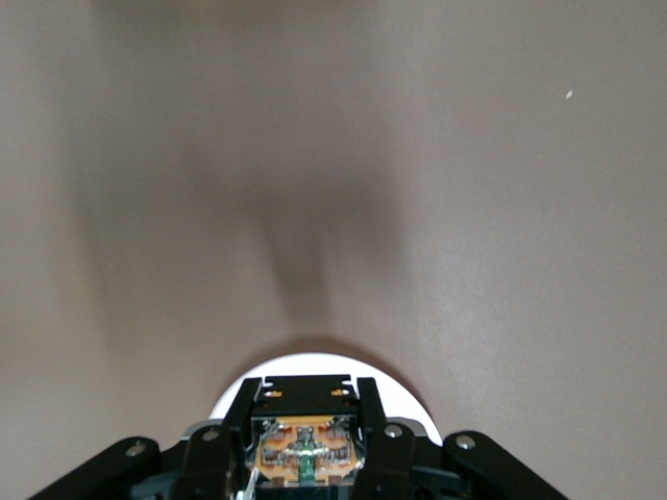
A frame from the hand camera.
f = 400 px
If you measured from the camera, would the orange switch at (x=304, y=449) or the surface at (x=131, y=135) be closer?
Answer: the orange switch at (x=304, y=449)
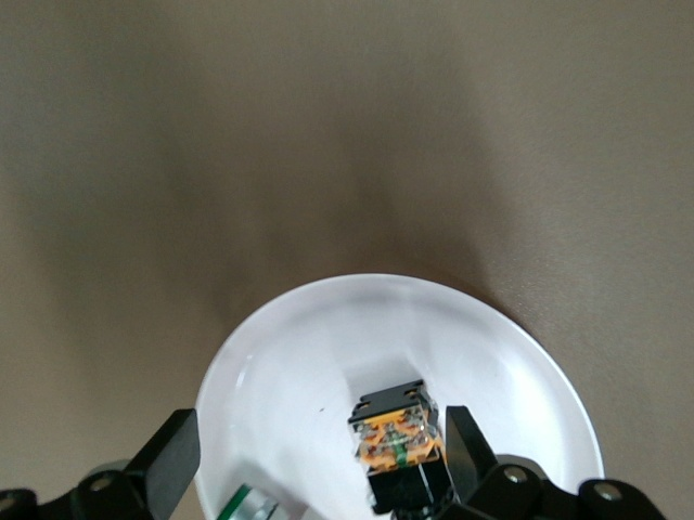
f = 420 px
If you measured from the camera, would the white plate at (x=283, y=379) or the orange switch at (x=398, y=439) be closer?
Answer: the orange switch
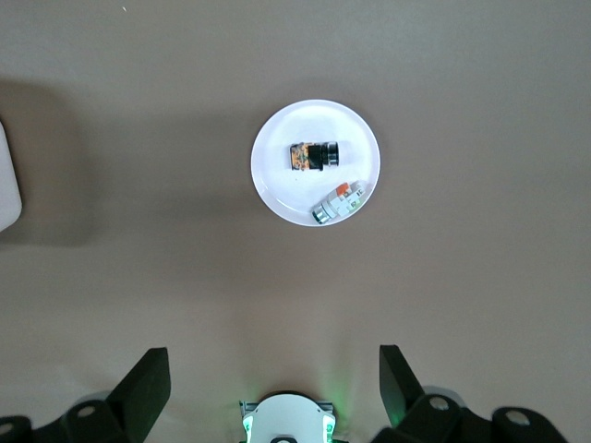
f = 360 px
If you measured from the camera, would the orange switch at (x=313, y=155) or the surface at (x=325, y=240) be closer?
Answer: the orange switch at (x=313, y=155)
